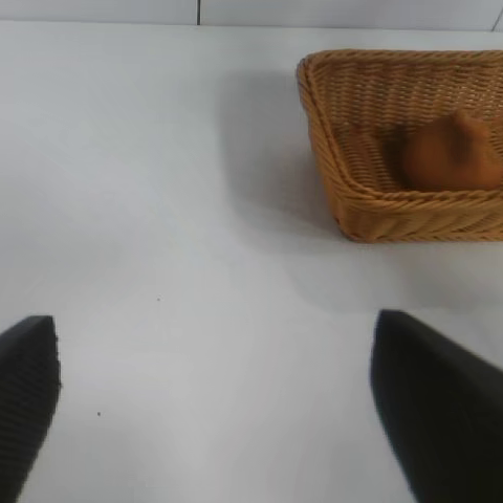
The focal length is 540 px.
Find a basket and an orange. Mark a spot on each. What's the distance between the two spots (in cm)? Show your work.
Basket: at (435, 218), depth: about 37.1 cm
Orange: at (450, 151), depth: about 41.7 cm
Offset in the image plane: about 6.0 cm
Depth offset = 41.7 - 37.1 = 4.6 cm
Straight-line distance = sqrt(offset in the image plane^2 + depth offset^2) = sqrt(6.0^2 + 4.6^2) = 7.6 cm
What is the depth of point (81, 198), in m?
0.419
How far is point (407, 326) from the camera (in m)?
0.110
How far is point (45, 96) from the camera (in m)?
0.509
